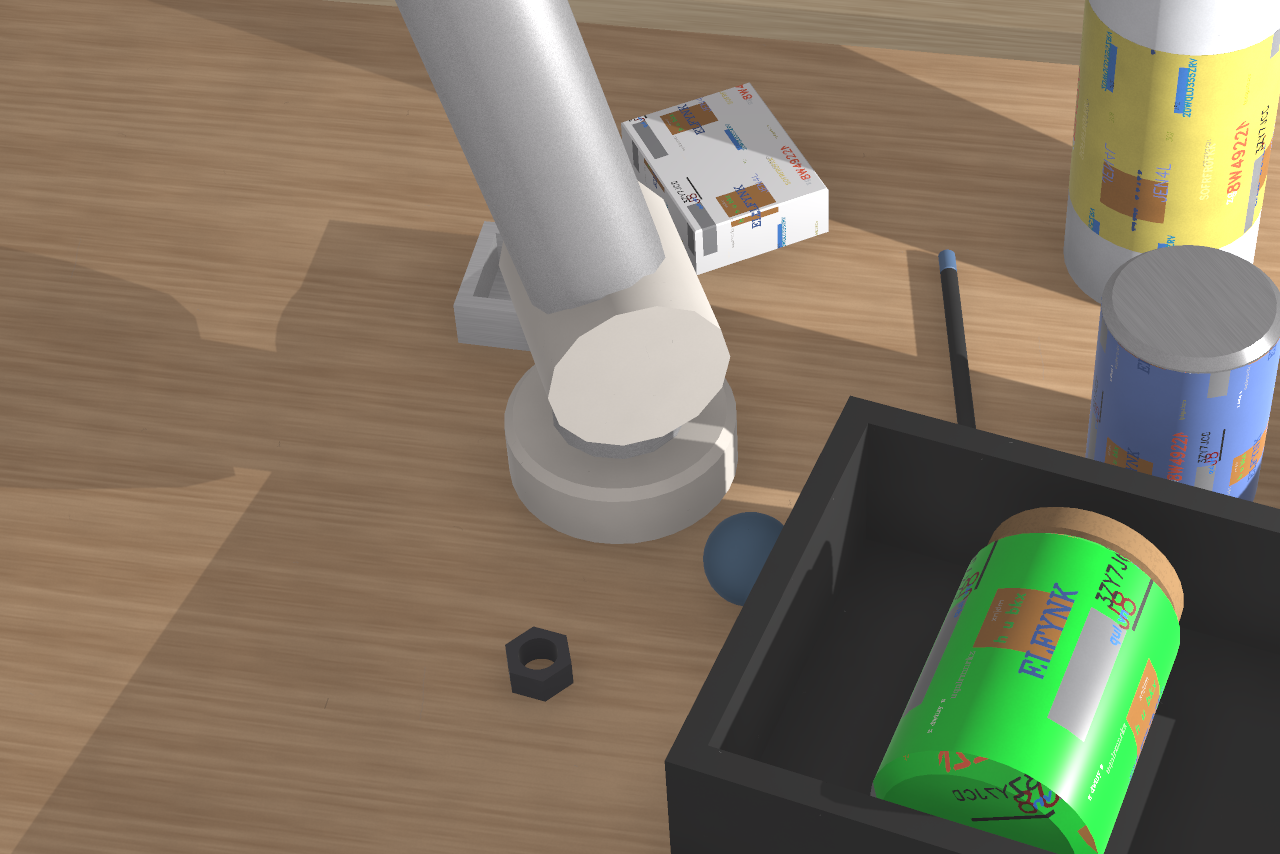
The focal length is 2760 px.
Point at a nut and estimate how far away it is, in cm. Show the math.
Pixel: (534, 650)
Edges: (533, 626), (545, 701)
Apparent size = √((545 − 533)² + (701 − 626)²) = 76 px
Physical size ≈ 3.2 cm
Depth = focal length × physical size ÷ apparent size = 2760 × 3.2 ÷ 76 = 116.2 cm
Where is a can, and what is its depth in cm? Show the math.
Pixel: (1186, 368)
Edges: (1164, 478), (1204, 246)
Apparent size = √((1204 − 1164)² + (478 − 246)²) = 235 px
Physical size ≈ 9.7 cm
Depth = focal length × physical size ÷ apparent size = 2760 × 9.7 ÷ 235 = 113.9 cm
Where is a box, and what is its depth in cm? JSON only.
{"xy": [727, 177], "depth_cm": 131.1}
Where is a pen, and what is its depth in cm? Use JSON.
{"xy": [956, 339], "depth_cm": 125.8}
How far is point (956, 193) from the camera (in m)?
1.34
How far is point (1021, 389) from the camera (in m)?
1.25
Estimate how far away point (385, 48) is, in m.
1.44
